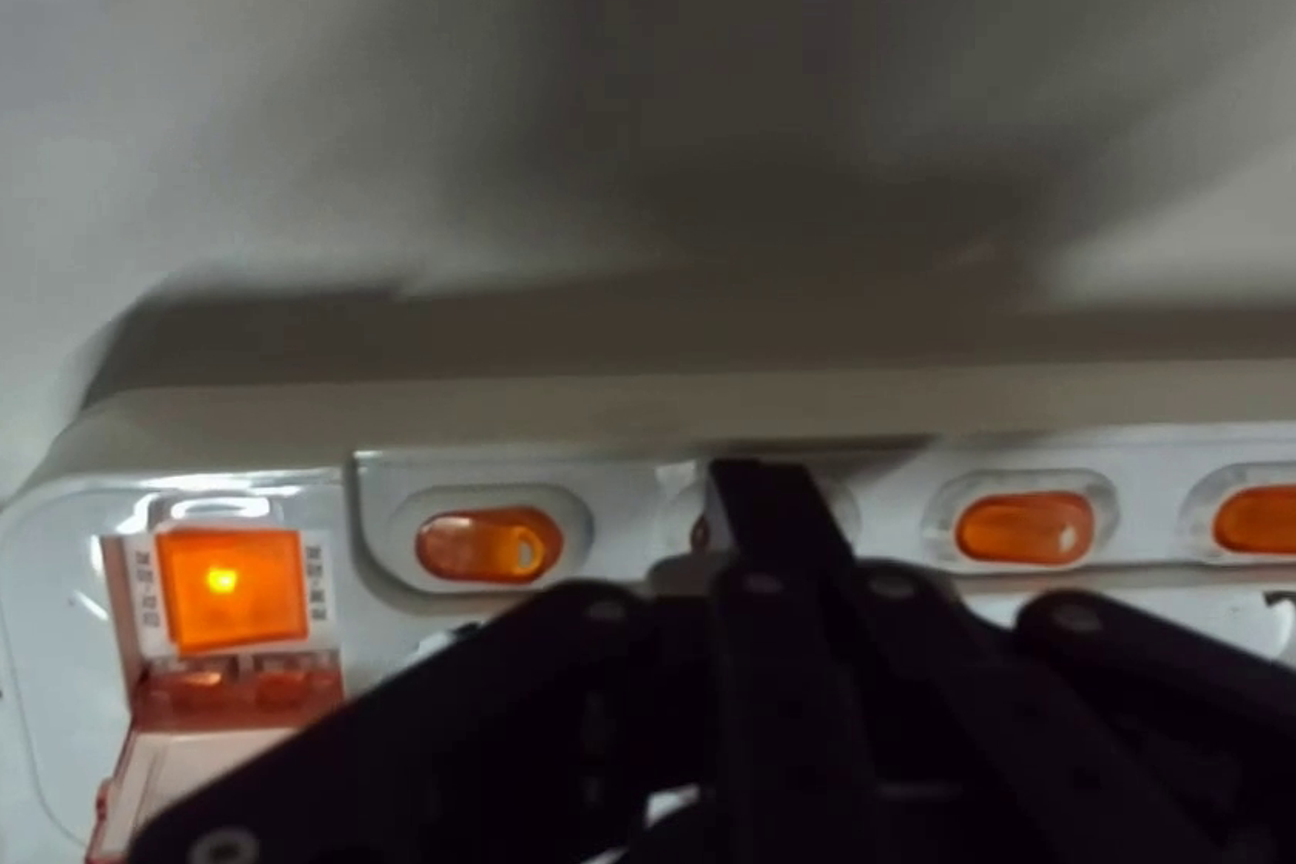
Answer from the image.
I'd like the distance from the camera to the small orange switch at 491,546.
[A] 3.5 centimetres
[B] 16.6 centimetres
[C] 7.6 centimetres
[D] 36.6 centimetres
B
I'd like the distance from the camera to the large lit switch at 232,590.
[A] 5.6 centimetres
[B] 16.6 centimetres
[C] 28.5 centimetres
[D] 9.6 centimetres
B
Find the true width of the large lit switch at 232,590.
2.1 centimetres
